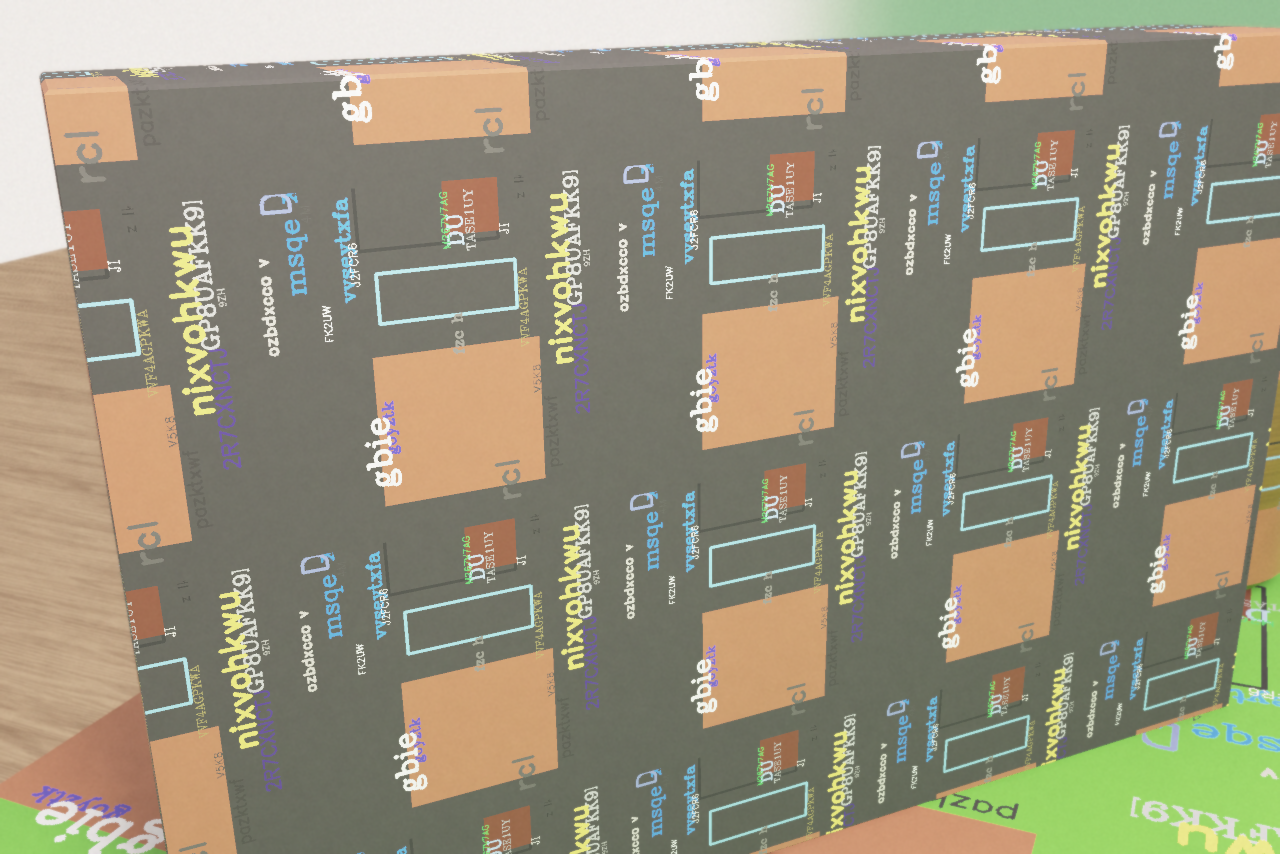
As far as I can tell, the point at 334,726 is 11 in from the camera.
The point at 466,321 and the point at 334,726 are 4 in apart.
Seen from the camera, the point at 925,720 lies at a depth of 14 in.
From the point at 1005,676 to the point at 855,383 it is 4 in.
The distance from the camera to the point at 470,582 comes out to 11 in.
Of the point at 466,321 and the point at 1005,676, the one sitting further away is the point at 1005,676.
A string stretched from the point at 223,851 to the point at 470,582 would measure 3 in.
